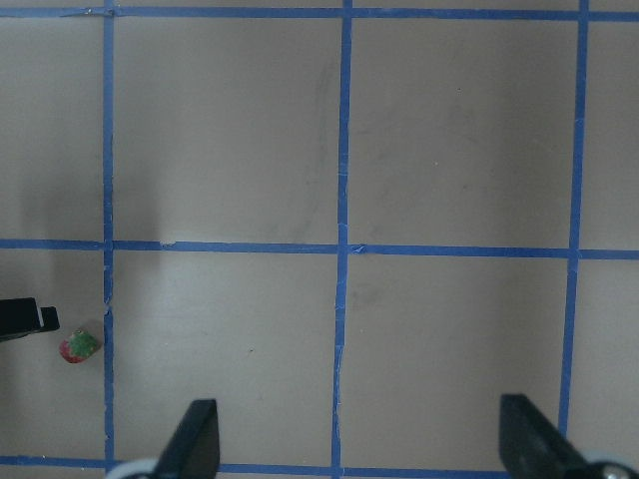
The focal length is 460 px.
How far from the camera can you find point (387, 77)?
46.4 cm

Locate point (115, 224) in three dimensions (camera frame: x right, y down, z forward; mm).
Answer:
(-213, -18, 480)

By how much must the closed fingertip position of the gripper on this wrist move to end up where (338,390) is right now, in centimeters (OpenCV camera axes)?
(0.7, 10.0, 32.8)

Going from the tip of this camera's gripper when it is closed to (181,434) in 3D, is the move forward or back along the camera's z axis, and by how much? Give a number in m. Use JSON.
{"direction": "back", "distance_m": 0.038}

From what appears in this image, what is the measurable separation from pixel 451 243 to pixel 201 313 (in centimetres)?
26.9

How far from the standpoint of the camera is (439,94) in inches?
18.28

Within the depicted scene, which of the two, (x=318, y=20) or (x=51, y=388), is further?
(x=51, y=388)

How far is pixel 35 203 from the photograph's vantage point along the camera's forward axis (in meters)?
0.479

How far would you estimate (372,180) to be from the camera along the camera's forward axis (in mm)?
472

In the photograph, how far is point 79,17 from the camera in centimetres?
46.6

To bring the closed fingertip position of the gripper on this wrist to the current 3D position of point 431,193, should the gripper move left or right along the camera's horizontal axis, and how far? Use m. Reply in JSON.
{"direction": "right", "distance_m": 0.101}

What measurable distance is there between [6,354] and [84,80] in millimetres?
301

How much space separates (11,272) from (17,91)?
18.8 cm

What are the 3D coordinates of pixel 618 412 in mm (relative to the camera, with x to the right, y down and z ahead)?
(312, 180, 483)

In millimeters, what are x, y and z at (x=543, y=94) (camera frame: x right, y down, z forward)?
(222, -147, 462)

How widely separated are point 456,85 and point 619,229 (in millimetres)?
221

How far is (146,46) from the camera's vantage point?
46.7 centimetres

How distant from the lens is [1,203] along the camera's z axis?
0.480 metres

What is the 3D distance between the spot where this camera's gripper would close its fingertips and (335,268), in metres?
0.320

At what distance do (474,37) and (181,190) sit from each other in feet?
1.090

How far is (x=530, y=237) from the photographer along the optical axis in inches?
18.60

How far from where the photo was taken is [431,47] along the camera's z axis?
1.513ft

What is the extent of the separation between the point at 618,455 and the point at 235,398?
409 millimetres
